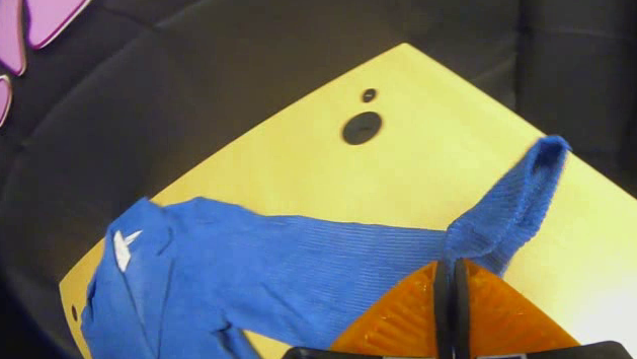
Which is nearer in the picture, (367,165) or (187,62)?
(367,165)

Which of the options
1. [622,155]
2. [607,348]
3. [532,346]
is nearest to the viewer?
[607,348]

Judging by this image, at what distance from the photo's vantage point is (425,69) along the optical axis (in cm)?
40.2

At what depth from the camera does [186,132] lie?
47.5cm

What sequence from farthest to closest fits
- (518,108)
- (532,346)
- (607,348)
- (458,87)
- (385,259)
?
(518,108), (458,87), (385,259), (532,346), (607,348)

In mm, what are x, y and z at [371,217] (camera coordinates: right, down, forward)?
(47, 40, 295)

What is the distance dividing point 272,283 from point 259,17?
1.135ft

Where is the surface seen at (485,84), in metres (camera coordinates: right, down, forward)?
(0.343, -0.226, 0.584)

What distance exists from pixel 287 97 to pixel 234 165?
0.140m

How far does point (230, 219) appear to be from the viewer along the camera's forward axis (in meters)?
0.381

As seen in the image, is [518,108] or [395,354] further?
[518,108]

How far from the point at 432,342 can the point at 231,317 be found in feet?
0.860

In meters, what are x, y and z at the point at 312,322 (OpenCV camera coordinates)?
(-0.016, 0.135, 0.251)

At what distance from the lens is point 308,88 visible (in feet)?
1.591

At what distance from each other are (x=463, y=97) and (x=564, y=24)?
12.59 inches

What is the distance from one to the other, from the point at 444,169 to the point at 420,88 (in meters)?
0.153

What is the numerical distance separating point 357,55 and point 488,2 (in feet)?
0.850

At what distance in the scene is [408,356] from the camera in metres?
0.079

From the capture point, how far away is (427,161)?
0.307m

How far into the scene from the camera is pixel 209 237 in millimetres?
380

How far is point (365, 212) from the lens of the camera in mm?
303

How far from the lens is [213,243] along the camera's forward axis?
37.0 cm

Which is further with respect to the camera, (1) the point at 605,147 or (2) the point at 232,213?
(1) the point at 605,147
